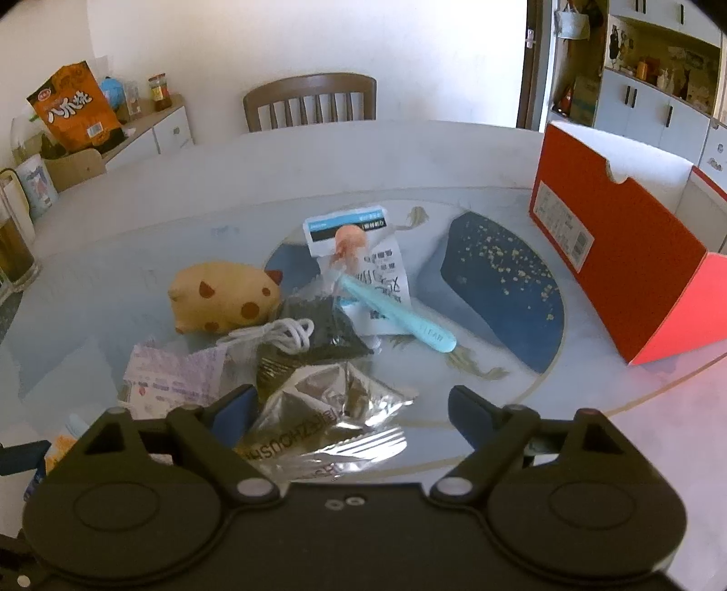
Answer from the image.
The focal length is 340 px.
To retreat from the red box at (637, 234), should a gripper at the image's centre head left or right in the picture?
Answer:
left
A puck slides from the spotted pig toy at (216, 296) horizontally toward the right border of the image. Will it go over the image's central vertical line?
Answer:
yes
